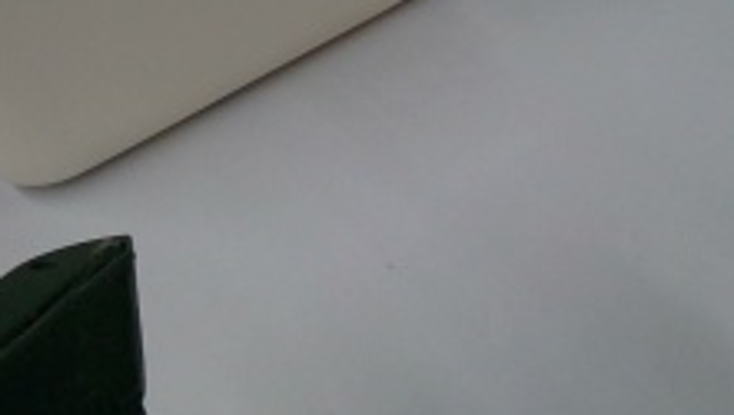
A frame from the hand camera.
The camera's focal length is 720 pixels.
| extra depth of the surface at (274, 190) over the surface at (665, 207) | 42 millimeters. |
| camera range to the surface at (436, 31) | 340 millimeters. |
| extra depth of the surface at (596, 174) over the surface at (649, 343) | 50 millimeters. |
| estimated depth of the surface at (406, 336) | 231 millimeters. |
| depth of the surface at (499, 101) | 300 millimeters. |
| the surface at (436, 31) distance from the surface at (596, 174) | 117 millimeters. |
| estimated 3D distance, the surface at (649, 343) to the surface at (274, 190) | 151 millimeters. |
